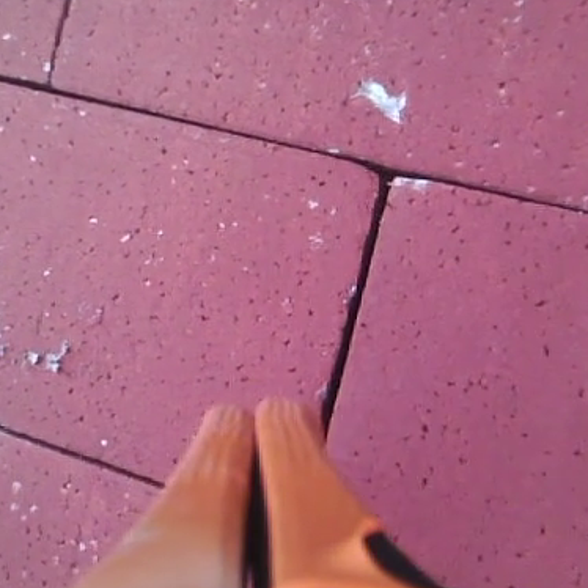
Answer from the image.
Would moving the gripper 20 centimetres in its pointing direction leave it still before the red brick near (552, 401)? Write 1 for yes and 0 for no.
0
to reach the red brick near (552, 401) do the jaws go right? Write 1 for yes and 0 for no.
1
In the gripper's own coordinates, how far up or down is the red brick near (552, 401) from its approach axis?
down by 4.8 centimetres
